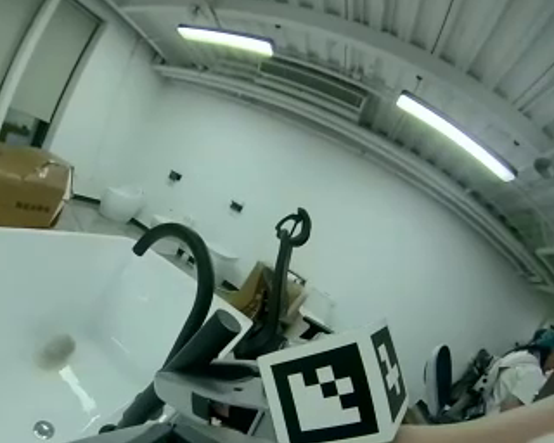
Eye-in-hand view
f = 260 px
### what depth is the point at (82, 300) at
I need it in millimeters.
820 millimeters.

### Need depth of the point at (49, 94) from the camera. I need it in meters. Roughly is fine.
2.52 meters.

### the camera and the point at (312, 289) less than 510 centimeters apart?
Yes.

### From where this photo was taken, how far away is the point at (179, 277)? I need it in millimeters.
1082 millimeters.

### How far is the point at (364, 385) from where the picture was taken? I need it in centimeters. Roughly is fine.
14 centimeters.

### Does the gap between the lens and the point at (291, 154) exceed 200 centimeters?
Yes.

